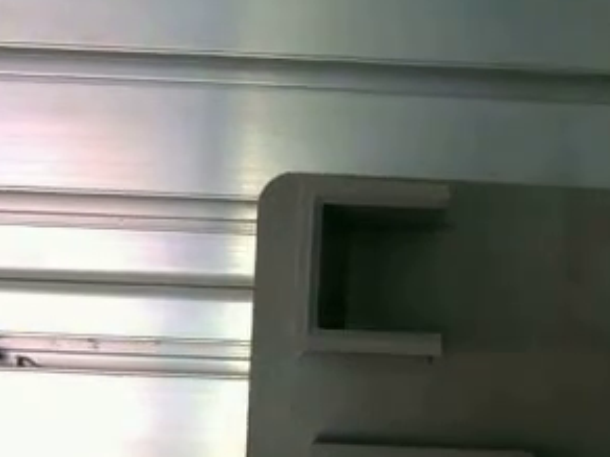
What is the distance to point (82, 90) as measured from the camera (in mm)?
239

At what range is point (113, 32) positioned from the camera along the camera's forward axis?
0.240 m

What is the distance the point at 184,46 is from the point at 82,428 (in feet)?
0.356

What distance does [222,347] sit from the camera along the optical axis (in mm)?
228

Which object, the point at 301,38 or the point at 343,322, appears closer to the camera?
the point at 343,322

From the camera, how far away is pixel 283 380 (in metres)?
0.219

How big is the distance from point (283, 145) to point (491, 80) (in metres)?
0.061

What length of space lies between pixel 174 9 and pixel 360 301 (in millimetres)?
96

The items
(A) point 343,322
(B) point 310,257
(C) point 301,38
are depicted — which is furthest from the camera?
(C) point 301,38

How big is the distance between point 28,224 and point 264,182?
0.216 feet

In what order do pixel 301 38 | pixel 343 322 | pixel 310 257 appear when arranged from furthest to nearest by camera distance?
pixel 301 38, pixel 343 322, pixel 310 257

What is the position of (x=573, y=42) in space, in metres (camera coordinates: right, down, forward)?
(0.075, -0.052, 0.231)

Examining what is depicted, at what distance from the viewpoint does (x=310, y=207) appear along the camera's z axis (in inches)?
7.33

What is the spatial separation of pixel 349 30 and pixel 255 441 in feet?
0.378

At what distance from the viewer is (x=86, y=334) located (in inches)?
9.14

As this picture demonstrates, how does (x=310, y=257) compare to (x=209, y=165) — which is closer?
(x=310, y=257)

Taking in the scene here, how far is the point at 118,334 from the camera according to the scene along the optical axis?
231 millimetres

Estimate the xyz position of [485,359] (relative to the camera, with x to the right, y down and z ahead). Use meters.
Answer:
(0.048, 0.035, 0.215)

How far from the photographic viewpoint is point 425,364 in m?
0.216

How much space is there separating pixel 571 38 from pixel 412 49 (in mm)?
44

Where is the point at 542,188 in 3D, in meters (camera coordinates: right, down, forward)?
(0.064, -0.011, 0.220)

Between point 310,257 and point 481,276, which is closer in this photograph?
point 310,257

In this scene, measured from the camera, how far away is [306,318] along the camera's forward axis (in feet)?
0.598
